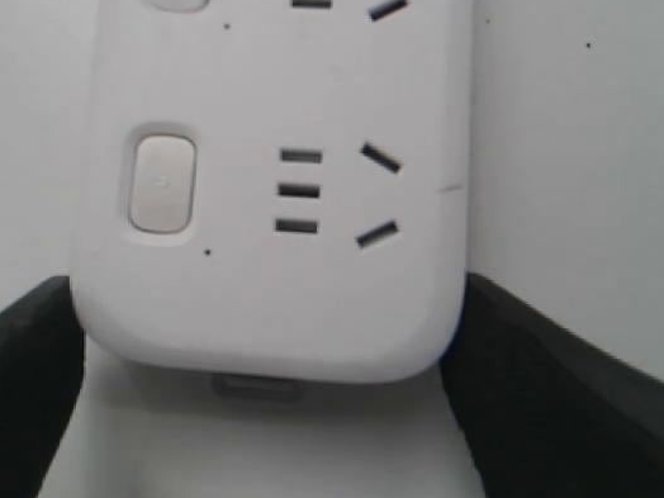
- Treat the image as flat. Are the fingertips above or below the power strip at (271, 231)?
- Below
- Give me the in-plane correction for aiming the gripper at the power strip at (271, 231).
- Right by 0.0 cm / up by 2.6 cm
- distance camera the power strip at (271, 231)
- About 10.6 cm
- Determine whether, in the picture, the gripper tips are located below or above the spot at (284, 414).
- Above
